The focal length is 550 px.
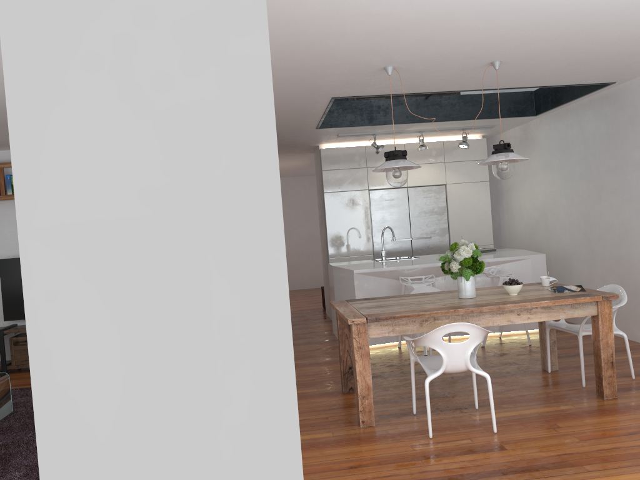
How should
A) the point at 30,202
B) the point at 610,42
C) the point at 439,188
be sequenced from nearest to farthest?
the point at 30,202
the point at 610,42
the point at 439,188

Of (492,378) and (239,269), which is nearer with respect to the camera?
(239,269)

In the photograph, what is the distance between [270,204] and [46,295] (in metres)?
0.72

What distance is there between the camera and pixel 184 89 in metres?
1.70

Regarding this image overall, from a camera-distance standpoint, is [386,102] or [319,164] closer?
[386,102]

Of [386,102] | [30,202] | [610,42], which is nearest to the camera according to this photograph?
[30,202]

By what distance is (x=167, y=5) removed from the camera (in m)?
1.69

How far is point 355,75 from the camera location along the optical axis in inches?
169

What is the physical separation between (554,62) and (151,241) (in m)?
3.83

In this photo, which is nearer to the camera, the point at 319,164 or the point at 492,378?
the point at 492,378

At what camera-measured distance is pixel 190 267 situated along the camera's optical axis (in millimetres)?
1705

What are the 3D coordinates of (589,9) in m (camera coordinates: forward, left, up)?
(3.25, -1.58, 1.35)

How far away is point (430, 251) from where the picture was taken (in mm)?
7904

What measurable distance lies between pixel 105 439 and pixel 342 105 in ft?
17.6

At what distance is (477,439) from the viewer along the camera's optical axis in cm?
336

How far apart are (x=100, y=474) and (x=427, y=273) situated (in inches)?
184

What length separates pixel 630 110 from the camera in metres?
5.24

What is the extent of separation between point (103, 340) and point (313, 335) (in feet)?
17.6

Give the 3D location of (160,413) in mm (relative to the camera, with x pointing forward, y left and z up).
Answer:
(1703, 489, -533)

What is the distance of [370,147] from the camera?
7782 mm

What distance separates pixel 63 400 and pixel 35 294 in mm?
333

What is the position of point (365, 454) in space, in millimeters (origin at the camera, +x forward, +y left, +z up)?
(3266, -271, -1262)

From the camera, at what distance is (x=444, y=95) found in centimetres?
662
